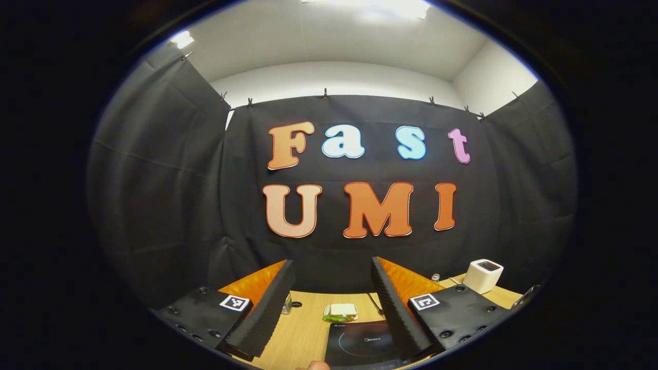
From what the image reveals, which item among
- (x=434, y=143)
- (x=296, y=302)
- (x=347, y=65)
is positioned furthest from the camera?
(x=347, y=65)

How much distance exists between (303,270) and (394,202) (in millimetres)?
605

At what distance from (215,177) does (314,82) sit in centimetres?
115.3

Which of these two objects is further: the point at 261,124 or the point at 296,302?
the point at 261,124

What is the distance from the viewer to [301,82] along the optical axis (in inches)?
45.86

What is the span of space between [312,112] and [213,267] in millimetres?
1095

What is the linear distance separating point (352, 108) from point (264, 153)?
1.843 feet

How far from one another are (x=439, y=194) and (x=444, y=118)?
52.4 cm

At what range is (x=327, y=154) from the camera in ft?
2.566

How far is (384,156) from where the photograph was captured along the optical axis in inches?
29.25

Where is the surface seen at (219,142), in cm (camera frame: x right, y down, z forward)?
(-67.1, -31.5, 81.3)

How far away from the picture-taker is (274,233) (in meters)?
0.787

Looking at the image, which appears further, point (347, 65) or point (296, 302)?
point (347, 65)

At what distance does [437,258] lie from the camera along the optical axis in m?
0.674

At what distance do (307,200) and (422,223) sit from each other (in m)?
0.590

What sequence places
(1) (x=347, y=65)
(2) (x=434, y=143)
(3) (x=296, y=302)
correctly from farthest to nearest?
(1) (x=347, y=65), (2) (x=434, y=143), (3) (x=296, y=302)

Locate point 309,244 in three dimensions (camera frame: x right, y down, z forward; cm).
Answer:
(-9.2, 31.9, 76.0)

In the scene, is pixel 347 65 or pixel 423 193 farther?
pixel 347 65

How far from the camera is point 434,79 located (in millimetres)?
1061

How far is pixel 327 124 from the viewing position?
0.804 m

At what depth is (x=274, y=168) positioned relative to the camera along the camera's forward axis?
81.6 cm

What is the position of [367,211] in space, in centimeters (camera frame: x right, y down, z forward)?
(17.9, 12.5, 72.5)

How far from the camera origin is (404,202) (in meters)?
0.713
